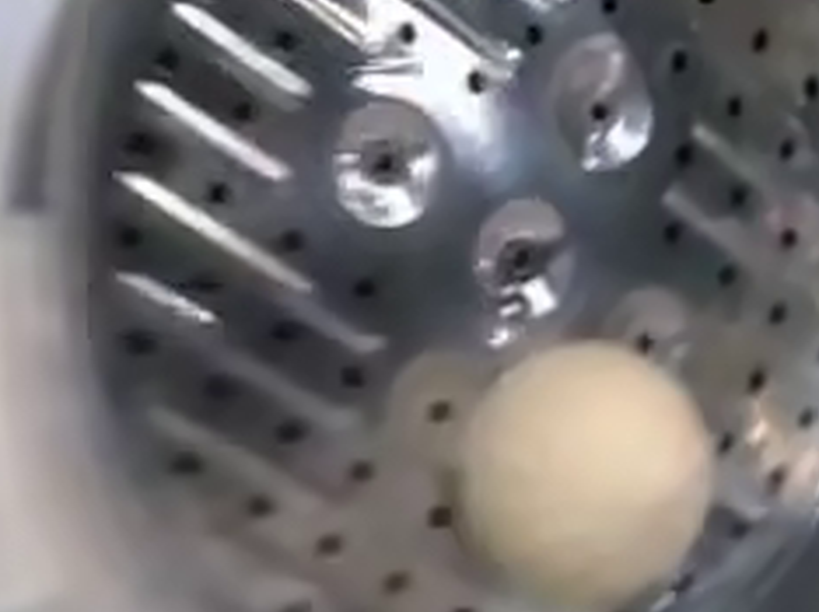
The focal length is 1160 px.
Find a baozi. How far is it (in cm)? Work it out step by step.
Position in the image: (582, 470)
Opposite edges: (524, 591), (642, 356)
Size in the image = sqrt((642 - 524)^2 + (591 - 356)^2) = 263 px
True size ≈ 7.6 cm
Depth = focal length * true size / size in the image = 1160 * 7.6 / 263 = 33.5 cm
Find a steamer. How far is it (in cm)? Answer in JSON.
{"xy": [348, 166], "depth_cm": 32.9}
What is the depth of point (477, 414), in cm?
34.4
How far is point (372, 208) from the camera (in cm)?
33.3
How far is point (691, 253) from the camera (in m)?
0.370
